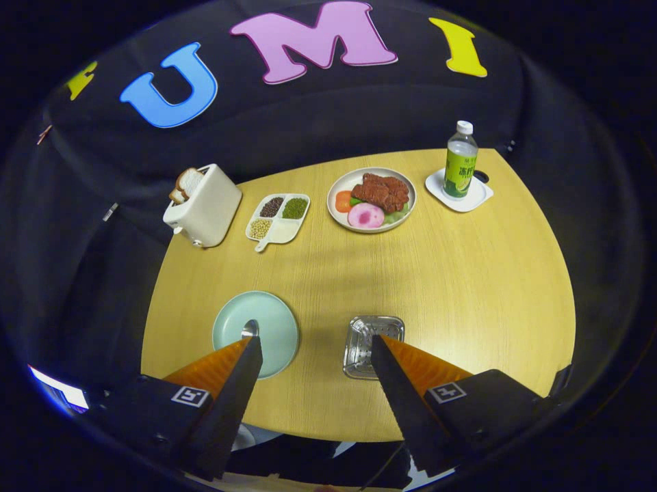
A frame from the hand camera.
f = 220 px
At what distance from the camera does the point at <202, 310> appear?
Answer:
About 462 millimeters from the camera.
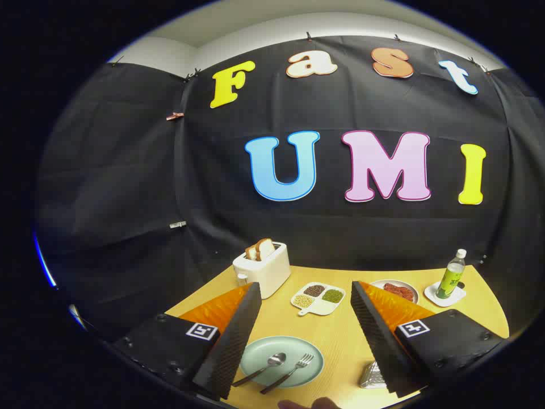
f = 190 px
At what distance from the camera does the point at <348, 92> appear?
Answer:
About 558 millimeters from the camera.
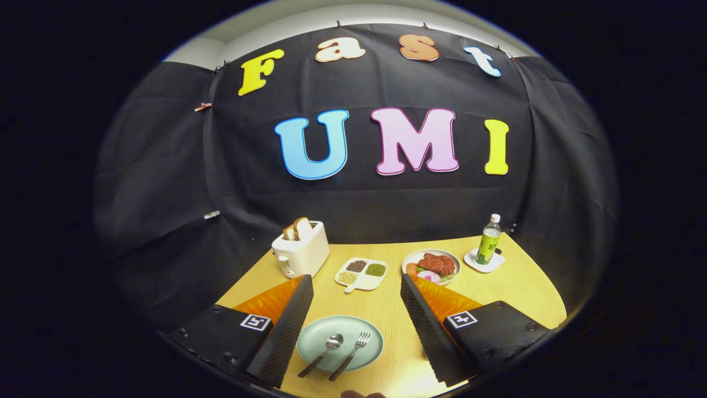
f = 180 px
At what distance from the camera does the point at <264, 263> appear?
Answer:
About 678 millimeters from the camera.
